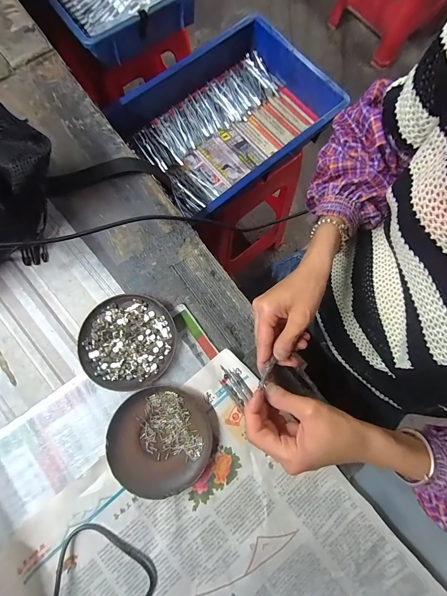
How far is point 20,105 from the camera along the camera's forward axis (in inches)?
16.37

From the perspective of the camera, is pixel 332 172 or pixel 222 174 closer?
pixel 332 172

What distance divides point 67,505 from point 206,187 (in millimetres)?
542

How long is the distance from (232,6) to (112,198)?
59.92 inches

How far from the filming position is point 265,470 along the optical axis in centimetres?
33.4

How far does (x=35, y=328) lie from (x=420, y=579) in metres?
0.535

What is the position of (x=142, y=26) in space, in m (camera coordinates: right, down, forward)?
(-0.167, -0.556, 0.578)

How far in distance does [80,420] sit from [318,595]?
0.330 metres

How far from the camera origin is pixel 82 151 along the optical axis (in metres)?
0.413

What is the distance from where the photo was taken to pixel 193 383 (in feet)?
1.148

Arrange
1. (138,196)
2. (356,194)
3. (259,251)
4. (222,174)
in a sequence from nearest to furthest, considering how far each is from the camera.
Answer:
(356,194) → (138,196) → (222,174) → (259,251)

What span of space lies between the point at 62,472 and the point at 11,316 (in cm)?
20.1

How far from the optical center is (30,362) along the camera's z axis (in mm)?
353

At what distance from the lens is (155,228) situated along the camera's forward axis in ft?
1.295

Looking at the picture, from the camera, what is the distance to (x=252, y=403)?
0.283m

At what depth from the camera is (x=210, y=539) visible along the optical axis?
0.316 meters

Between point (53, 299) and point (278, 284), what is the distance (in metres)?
0.291

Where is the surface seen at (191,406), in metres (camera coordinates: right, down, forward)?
(-0.038, 0.131, 0.341)

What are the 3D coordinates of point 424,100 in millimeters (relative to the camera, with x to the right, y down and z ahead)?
(178, -175, 249)

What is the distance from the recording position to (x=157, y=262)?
38.7 cm

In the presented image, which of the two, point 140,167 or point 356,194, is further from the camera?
point 140,167

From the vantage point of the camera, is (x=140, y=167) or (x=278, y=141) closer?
(x=140, y=167)

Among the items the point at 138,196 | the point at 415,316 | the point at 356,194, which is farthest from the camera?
the point at 138,196
